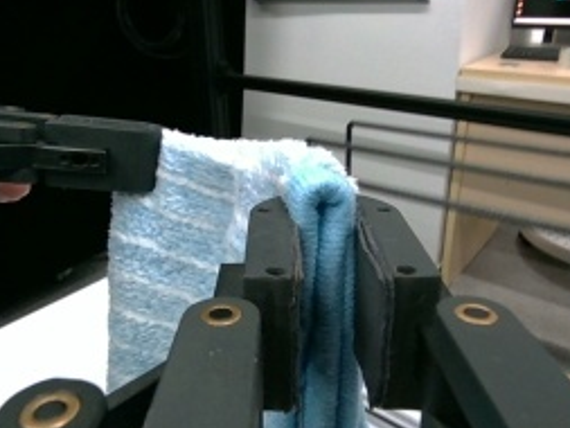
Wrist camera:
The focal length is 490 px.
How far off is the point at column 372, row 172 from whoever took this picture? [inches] roughly 66in
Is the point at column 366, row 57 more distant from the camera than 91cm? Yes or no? yes
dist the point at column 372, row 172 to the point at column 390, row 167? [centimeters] roughly 7cm
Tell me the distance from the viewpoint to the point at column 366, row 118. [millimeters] roughly 1610mm
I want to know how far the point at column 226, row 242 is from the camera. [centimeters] roughly 17cm
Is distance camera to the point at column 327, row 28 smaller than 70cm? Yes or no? no
